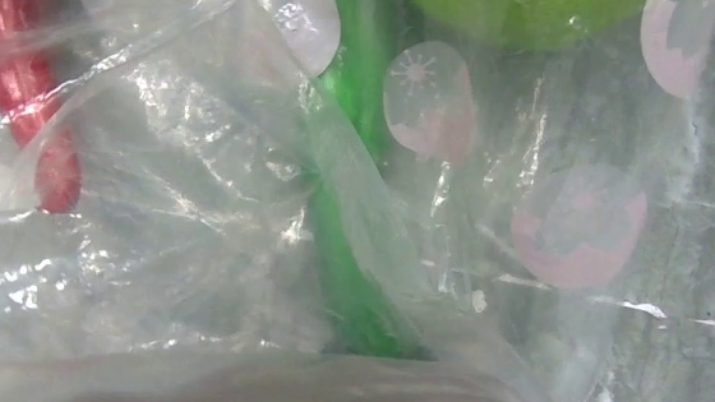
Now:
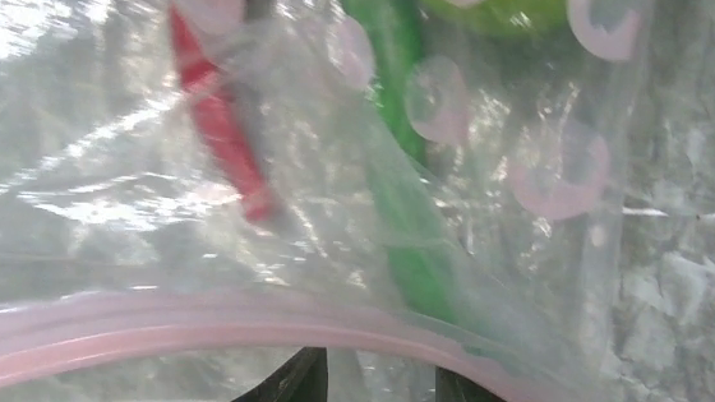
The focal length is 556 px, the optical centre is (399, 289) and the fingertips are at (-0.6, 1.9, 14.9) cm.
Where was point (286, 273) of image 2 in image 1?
[43, 294]
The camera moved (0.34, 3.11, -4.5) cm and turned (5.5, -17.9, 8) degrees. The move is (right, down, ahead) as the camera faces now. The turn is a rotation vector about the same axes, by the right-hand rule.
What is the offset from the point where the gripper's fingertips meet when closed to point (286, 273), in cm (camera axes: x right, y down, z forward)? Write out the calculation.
In image 1: (43, 294)
Lens distortion: small
With the camera's turn undone = (43, 294) rotated by (-5.5, 17.9, -8) degrees = (257, 376)
Shift in y = 376 - 273 = 103 px
Pixels from centre = 376 - 289 = 87 px
Depth = (focal length × move down - pixels from centre × move ahead) / shift = (556 × 3.11 - 87 × (-4.5)) / 103 = (1729.16 - (-391.5)) / 103 = 2120.66 / 103 = 20.6 cm
Right of the camera = (x - centre x) × depth / focal length = (286 - 399) × 20.6 / 556 = -4.2 cm
Down from the camera = (y - centre y) × depth / focal length = (273 - 289) × 20.6 / 556 = -0.6 cm
Offset = (right, down, depth) - fingertips = (-4.2, -0.6, 20.6) - (-0.6, 1.9, 14.9) = (-3.6, -2.5, 5.7) cm
Between the fingers? no
